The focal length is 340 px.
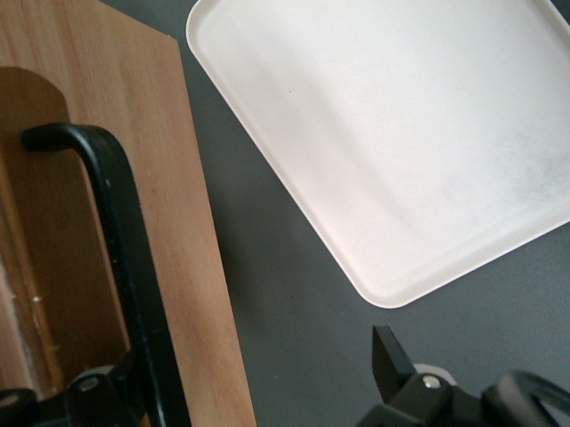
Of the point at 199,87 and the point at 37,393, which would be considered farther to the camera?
the point at 199,87

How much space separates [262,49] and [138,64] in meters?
0.191

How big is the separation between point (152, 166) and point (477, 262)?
0.295 metres

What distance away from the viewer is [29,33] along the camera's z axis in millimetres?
138

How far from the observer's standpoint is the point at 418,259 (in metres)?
0.342

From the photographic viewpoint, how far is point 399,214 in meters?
0.341

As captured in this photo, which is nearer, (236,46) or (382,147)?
(382,147)

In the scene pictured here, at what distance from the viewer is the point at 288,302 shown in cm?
40.3

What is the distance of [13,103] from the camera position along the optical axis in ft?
0.409

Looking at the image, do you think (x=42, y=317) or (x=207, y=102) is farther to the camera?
(x=207, y=102)

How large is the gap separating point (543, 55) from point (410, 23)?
11.2 centimetres

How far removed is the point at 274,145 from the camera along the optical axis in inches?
14.58

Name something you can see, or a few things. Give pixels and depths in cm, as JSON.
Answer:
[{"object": "handle", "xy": [116, 221], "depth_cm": 10.8}]

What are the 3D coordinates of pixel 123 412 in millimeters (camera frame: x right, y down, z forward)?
(-40, 48, 82)

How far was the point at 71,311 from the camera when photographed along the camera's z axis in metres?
0.127

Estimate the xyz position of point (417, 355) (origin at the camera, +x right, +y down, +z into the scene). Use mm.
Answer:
(136, 151, 362)

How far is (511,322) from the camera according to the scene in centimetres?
32.5

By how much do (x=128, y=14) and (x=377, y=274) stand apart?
1.371 ft
